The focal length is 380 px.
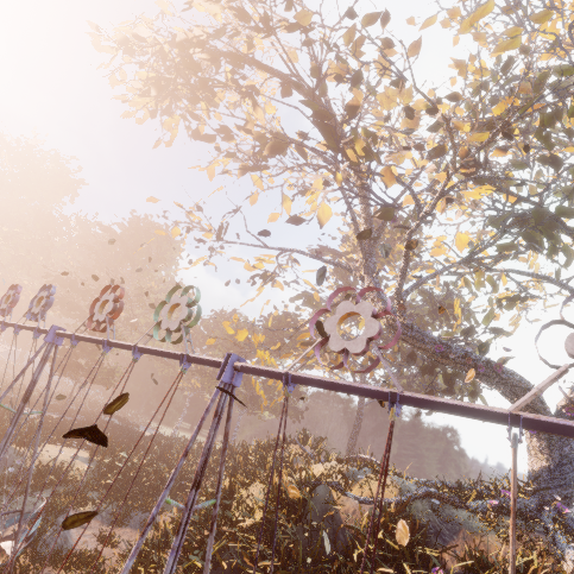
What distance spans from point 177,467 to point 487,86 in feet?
61.7

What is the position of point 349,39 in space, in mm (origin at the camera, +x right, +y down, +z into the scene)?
(2269, -9004, 14405)

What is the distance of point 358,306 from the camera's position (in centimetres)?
482

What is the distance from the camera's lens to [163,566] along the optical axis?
33.7ft

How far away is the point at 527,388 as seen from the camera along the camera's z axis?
1555 centimetres

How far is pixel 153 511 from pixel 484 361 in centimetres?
1434

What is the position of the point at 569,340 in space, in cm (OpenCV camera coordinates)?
(253, 49, 350)

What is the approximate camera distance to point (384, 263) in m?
42.0

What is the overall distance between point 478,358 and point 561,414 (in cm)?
436

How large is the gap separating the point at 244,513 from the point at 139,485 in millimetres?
9819

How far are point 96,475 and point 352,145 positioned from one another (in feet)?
62.9

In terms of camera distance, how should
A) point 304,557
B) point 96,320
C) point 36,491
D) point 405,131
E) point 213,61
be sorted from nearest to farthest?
point 405,131 → point 96,320 → point 304,557 → point 36,491 → point 213,61

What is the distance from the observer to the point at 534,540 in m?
12.2

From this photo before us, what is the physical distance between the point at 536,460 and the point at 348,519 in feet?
31.2

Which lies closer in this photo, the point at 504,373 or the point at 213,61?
the point at 504,373

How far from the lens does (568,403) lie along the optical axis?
15.8 meters

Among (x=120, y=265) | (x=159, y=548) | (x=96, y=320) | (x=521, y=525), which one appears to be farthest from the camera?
(x=120, y=265)

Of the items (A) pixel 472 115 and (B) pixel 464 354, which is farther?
(A) pixel 472 115

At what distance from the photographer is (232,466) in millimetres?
21358

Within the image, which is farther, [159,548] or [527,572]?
[159,548]

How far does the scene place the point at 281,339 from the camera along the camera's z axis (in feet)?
147

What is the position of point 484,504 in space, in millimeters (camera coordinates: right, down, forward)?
(7005, 7785, 13518)

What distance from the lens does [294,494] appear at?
558 cm
